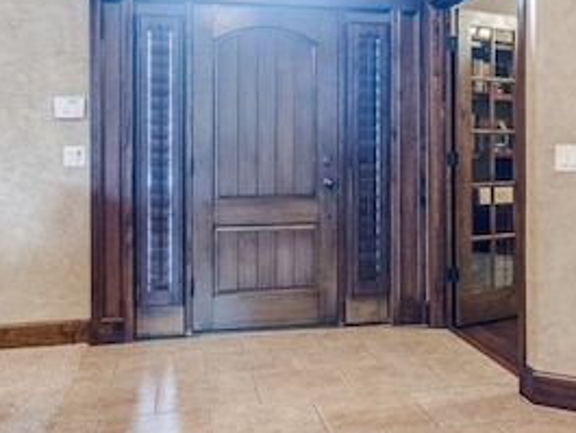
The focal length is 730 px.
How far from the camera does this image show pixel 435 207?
467 centimetres

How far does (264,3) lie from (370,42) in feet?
2.40

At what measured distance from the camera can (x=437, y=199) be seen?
4.65m

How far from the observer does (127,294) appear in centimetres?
463

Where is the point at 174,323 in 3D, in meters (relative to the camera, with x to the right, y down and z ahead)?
(-0.67, 0.64, 4.73)

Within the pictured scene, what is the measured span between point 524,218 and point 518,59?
0.75 metres

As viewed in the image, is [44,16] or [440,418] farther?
[44,16]

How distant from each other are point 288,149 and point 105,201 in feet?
3.74

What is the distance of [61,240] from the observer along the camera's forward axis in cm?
457

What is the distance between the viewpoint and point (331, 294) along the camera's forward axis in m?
4.85

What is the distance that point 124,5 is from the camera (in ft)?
14.7

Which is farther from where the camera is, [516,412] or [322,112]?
[322,112]

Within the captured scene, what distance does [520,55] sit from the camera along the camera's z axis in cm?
332

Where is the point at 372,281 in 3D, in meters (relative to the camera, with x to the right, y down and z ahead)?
(0.57, 0.42, 4.86)

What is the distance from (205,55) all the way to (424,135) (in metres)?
1.48

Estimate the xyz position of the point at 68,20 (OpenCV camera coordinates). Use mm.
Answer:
(-1288, -1175, 4450)

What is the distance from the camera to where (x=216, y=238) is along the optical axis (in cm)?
471

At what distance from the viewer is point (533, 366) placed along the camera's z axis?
332 centimetres

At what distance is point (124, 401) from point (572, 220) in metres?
2.21

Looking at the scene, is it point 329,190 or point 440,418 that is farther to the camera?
point 329,190

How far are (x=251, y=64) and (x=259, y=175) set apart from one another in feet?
2.30
